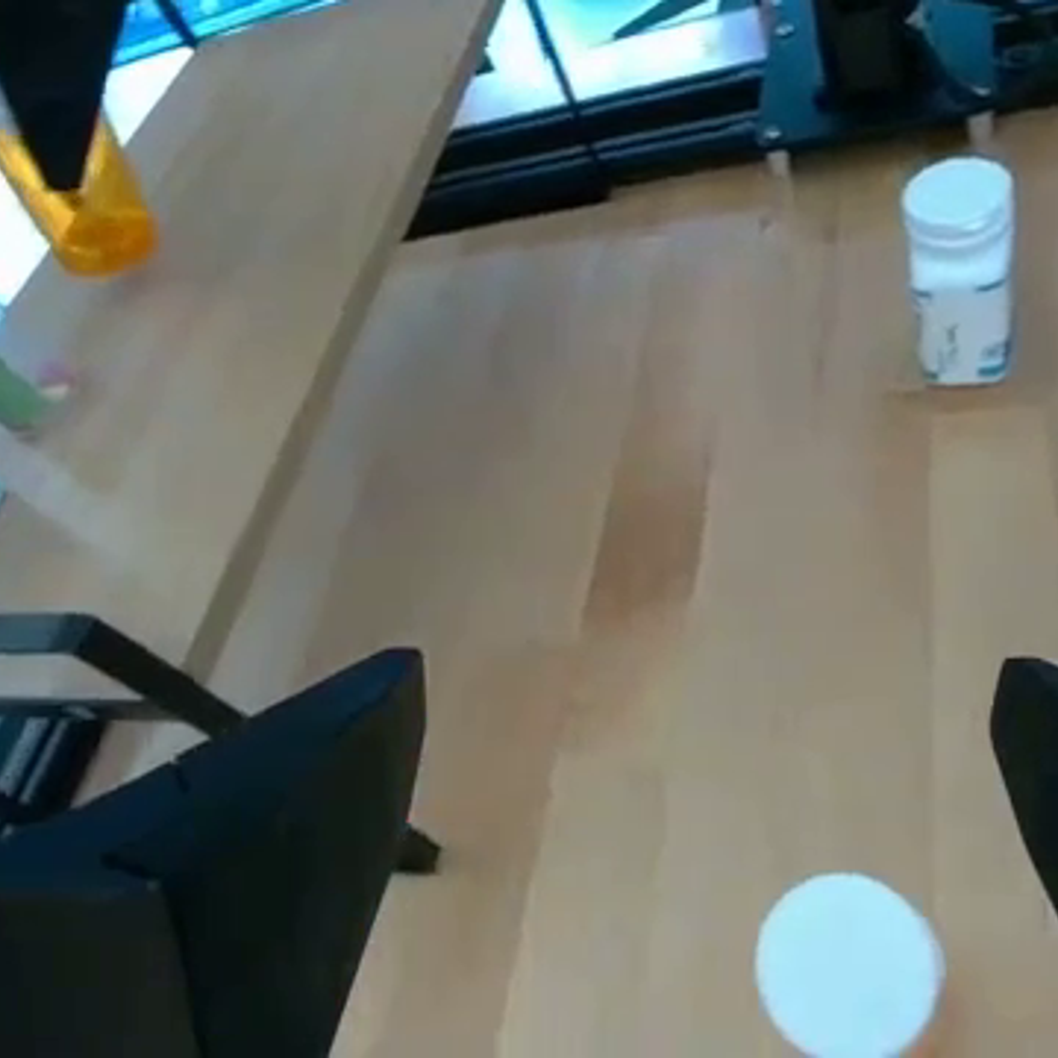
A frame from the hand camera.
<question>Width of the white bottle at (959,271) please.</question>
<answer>My estimate is 3.9 centimetres.</answer>
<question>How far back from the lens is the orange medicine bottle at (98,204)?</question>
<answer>About 35.8 centimetres from the camera.</answer>
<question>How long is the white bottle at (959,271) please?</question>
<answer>Around 9.3 centimetres, longest side.</answer>
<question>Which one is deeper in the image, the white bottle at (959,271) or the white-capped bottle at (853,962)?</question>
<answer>Farther: the white bottle</answer>
